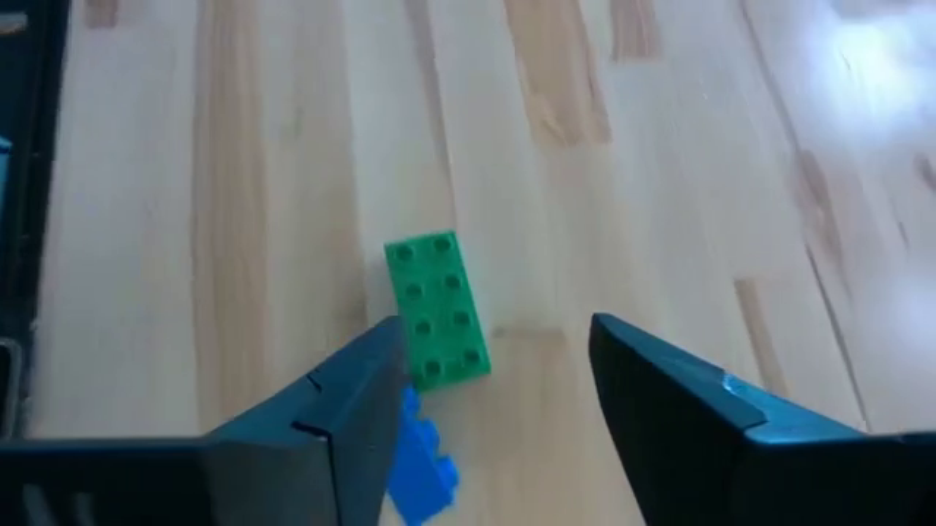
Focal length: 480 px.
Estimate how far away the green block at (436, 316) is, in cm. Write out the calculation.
True span ~ 6.1 cm
Edge pixels: (417, 237), (453, 382)
Apparent span = sqrt((453 - 417)**2 + (382 - 237)**2) = 149 px
Distance = focal length * true span / apparent span = 480 * 6.1 / 149 = 19.7 cm
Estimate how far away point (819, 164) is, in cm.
24.9
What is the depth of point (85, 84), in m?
0.230
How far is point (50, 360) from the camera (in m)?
0.196
